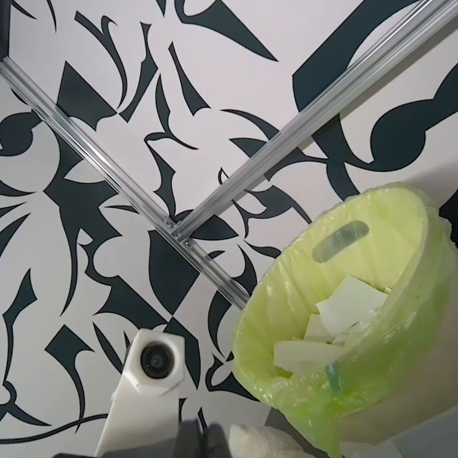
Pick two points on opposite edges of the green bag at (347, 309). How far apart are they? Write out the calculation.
Real size ≈ 22.8 cm
Endpoints: (272, 406), (431, 203)
Apparent size = √((431 - 272)² + (406 - 203)²) = 258 px
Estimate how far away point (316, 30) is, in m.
0.47
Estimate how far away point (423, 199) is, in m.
0.36
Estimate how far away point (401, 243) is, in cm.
47.3
